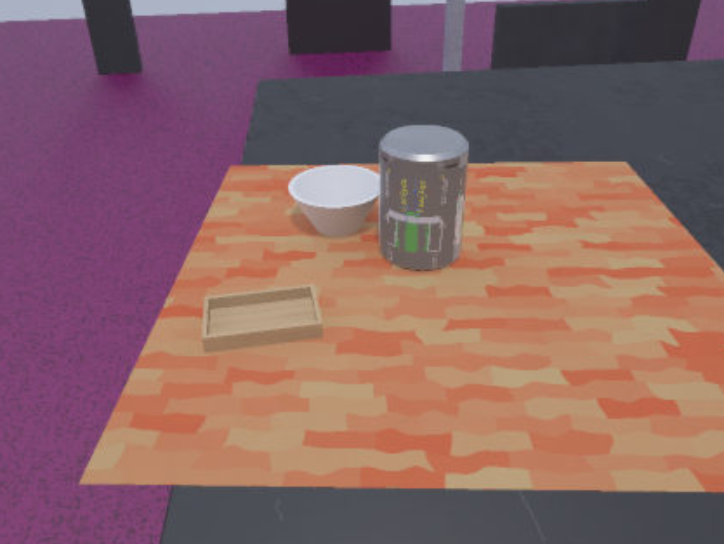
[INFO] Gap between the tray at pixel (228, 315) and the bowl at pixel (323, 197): 8.0 centimeters
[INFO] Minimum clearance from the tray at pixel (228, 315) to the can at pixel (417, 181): 7.9 centimeters
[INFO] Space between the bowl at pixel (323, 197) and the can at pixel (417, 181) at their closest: 0.8 centimeters
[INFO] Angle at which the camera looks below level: 34°
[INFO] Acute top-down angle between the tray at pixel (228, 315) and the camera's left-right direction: 11°
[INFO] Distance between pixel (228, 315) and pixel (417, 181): 18.4 centimeters
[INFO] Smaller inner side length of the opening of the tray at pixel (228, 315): 4.5 centimeters
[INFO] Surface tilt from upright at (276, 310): 88°
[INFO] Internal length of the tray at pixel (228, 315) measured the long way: 8.1 centimeters
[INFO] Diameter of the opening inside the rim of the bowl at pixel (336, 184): 8.3 centimeters
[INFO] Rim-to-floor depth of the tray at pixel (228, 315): 1.1 centimeters
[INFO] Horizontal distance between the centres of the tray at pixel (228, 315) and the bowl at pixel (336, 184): 16.1 centimeters
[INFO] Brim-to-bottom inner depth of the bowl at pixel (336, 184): 3.7 centimeters
